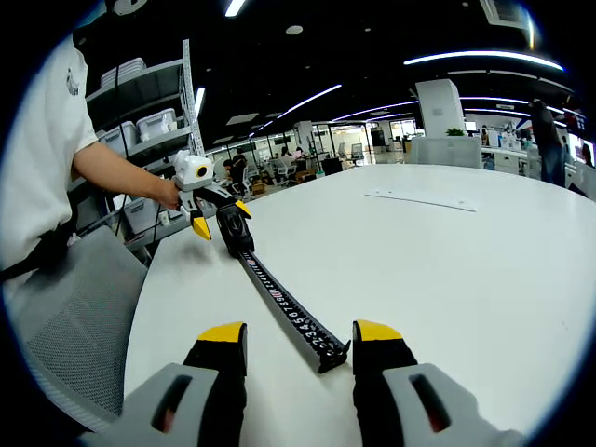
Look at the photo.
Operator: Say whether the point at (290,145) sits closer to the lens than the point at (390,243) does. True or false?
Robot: False
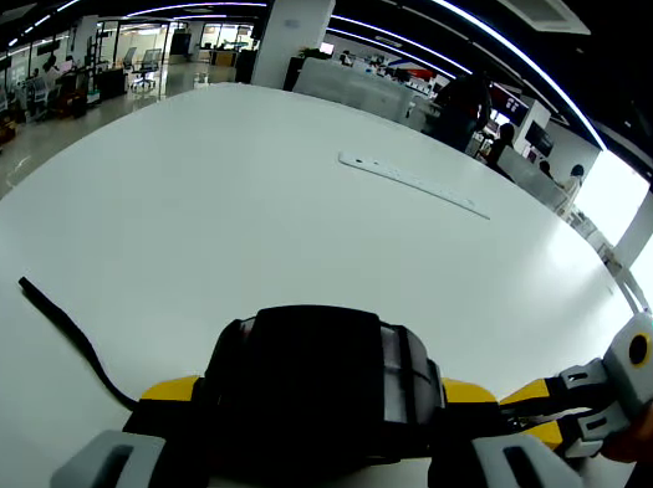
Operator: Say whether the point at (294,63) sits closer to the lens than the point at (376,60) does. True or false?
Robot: True
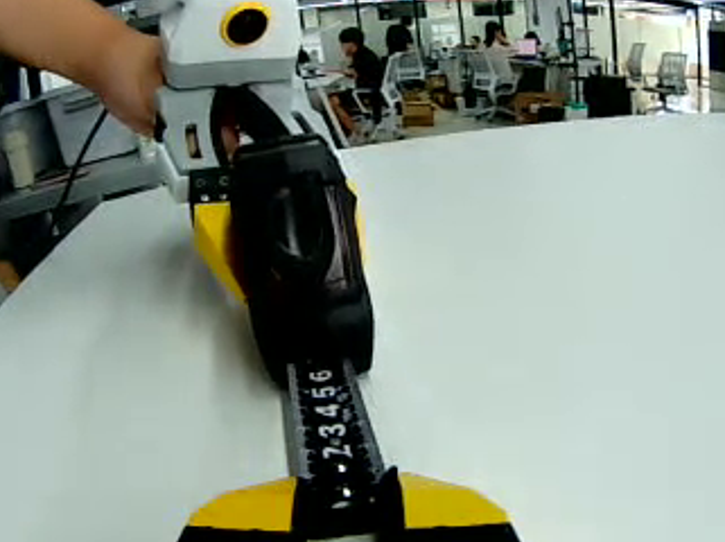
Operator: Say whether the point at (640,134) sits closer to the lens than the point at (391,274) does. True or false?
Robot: False
